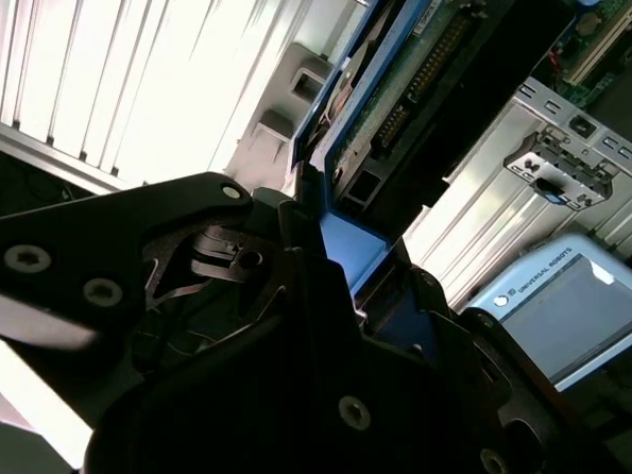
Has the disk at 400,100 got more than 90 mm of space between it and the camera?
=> yes
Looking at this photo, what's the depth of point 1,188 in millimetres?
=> 1433
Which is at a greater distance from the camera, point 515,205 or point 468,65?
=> point 515,205
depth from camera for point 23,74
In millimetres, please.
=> 452
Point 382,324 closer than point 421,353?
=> no
